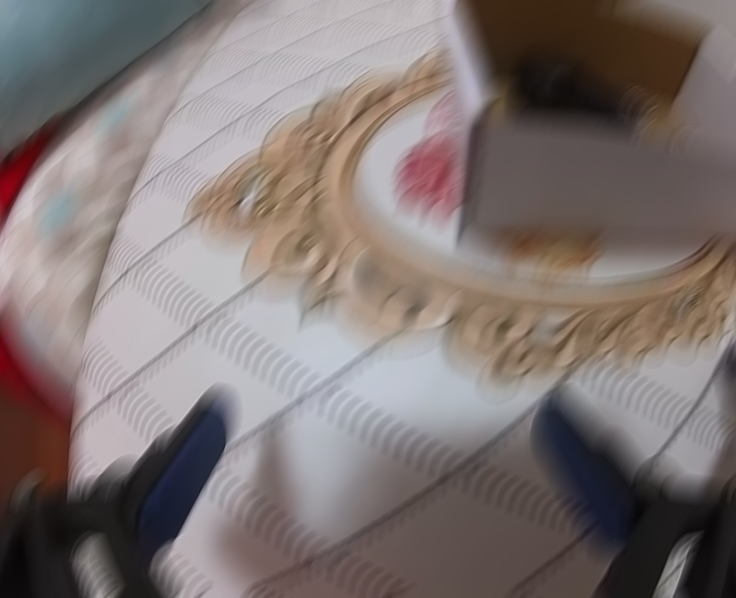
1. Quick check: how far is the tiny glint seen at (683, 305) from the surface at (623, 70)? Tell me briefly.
That's roughly 149 mm.
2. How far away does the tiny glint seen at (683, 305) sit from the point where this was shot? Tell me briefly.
Estimated at 128 mm.
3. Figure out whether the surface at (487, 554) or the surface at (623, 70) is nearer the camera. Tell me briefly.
I'd say the surface at (487, 554).
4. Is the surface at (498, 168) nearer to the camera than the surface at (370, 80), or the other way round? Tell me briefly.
The surface at (498, 168) is the nearer one.
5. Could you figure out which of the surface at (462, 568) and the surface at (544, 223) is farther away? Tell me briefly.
It's the surface at (544, 223).
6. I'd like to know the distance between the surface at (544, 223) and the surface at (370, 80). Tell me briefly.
Roughly 146 mm.
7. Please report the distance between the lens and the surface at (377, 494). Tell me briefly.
124 mm.
